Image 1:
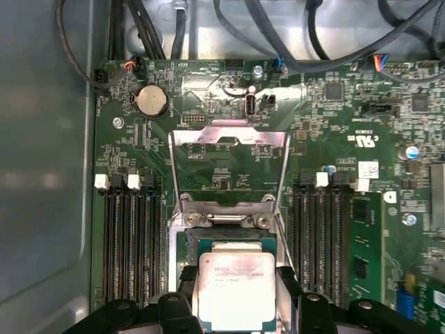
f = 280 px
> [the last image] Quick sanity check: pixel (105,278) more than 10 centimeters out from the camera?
yep
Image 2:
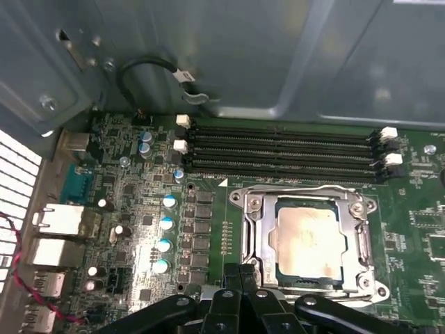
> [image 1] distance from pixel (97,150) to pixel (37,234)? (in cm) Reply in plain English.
Estimated: 7 centimeters.
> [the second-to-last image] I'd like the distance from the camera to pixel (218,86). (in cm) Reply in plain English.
Maybe 19 centimeters.
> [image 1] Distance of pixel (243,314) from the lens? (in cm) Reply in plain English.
Estimated at 15 centimeters.
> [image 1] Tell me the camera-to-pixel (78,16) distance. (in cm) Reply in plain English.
Maybe 17 centimeters.
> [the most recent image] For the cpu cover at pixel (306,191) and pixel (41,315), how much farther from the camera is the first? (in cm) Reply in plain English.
by 4 centimeters
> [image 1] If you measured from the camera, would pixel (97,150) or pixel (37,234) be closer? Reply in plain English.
That's pixel (37,234).
